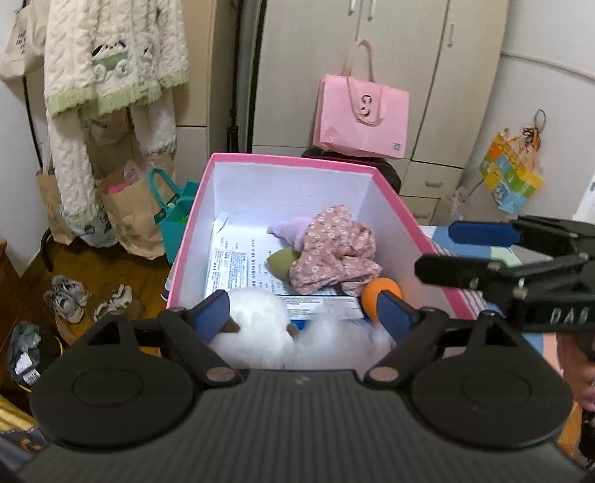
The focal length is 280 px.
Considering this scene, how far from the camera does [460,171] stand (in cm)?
117.7

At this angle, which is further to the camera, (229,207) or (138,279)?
(138,279)

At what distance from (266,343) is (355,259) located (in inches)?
5.53

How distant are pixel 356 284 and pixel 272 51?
0.832 m

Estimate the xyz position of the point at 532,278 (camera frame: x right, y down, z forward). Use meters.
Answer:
(0.103, 0.022, 0.089)

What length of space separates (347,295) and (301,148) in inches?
32.47

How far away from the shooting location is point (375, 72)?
33.87 inches

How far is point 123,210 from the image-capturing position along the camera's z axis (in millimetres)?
789

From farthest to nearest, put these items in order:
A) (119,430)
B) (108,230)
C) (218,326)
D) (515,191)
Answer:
(108,230)
(515,191)
(218,326)
(119,430)

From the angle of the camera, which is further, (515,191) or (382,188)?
(515,191)

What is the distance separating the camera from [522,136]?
29.31 inches

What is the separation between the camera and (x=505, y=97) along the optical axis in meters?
0.856

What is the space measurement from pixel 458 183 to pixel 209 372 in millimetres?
1440

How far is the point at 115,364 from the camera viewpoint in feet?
0.177

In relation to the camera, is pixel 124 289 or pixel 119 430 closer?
pixel 119 430

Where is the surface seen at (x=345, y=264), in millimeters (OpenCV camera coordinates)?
(45, 35, 274)

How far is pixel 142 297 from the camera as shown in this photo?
3.172 ft

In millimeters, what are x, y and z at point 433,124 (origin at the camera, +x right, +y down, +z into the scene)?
(560, -440, 1010)

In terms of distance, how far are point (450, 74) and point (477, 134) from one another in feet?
1.115

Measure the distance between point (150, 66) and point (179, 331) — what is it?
0.903m

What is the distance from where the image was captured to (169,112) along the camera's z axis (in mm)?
916

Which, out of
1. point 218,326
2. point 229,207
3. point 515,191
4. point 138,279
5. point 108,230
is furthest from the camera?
point 138,279

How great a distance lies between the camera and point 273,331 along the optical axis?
6.97 inches
